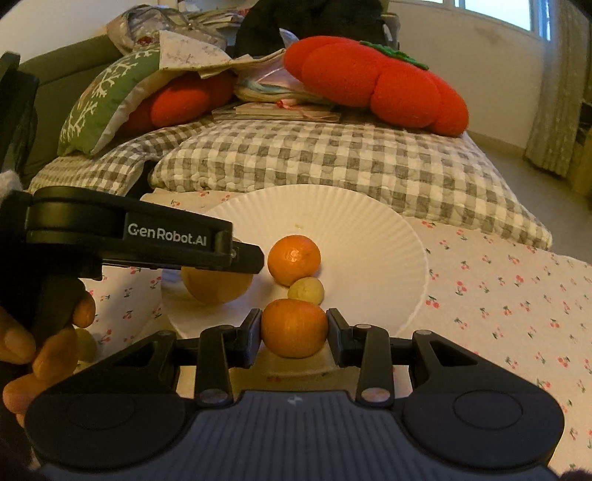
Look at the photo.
Who is nearer to the camera, the spot at (439, 104) or the spot at (148, 72)? The spot at (439, 104).
Q: distance between the spot at (468, 141) and the spot at (148, 72)? Measure in millimetres. 630 millimetres.
How far back from the lens is the spot at (221, 378)? Measure in millimetres. 64 millimetres.
Is the camera more than 200 millimetres away from the spot at (119, 141)? (yes/no) Yes.
